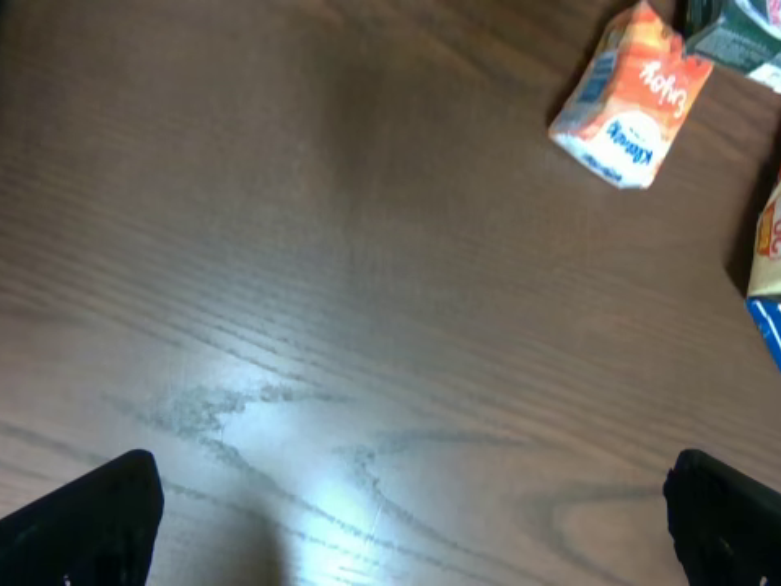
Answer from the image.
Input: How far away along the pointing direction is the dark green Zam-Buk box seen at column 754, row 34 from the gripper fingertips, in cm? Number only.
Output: 19.5
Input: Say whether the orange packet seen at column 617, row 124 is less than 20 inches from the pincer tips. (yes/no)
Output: yes
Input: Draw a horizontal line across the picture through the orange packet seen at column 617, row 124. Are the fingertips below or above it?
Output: below
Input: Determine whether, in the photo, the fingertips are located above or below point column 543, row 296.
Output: below
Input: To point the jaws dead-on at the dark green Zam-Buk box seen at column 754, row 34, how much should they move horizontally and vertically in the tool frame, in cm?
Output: right by 15.7 and up by 7.3
